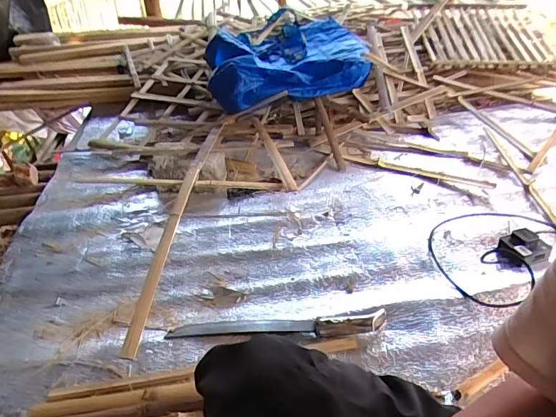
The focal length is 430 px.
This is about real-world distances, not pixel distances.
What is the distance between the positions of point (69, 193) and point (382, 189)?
0.868 meters

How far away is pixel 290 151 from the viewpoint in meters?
1.283

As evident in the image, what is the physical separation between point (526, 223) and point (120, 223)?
0.963 m

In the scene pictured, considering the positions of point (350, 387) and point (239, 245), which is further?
point (239, 245)

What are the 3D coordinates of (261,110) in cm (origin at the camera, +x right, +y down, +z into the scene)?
(-5.2, -31.3, 137.3)

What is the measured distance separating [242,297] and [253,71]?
0.725m

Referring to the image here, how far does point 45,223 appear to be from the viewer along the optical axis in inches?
42.85

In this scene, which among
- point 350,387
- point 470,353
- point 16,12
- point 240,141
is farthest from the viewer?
point 16,12

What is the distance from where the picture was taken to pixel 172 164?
3.778 feet

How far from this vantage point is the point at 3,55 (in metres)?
1.849

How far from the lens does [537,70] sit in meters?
1.497

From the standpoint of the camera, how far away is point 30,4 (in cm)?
200.8

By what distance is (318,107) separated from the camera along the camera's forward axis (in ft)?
4.792

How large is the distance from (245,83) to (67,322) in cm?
81.7

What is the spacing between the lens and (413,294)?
2.737ft

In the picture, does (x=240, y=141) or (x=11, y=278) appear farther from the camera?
(x=240, y=141)

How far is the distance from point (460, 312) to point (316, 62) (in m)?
0.906

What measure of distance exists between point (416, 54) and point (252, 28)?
62.8 centimetres

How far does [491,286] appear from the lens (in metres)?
0.841

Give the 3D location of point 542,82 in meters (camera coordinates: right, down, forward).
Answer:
(0.925, -0.441, 1.491)

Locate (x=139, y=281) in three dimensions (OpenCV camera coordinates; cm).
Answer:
(-29.4, 15.5, 90.3)

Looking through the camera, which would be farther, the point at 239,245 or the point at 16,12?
the point at 16,12

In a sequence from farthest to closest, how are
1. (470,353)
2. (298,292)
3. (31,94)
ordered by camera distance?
(31,94), (298,292), (470,353)
